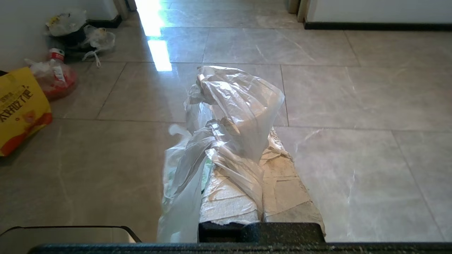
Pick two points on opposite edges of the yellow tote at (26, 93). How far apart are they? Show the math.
Actual size ~ 27.6 cm
Edges: (26, 66), (26, 139)
Apparent size = 139 - 66 = 73 px
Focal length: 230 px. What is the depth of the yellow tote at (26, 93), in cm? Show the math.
Distance from the camera = focal length * actual size / apparent size = 230 * 27.6 / 73 = 87.0 cm
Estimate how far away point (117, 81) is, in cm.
113.4
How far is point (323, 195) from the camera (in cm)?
74.1
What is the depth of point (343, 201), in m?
0.726
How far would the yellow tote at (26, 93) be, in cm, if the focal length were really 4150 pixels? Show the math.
Distance from the camera = focal length * actual size / apparent size = 4150 * 27.6 / 73 = 1569.0 cm
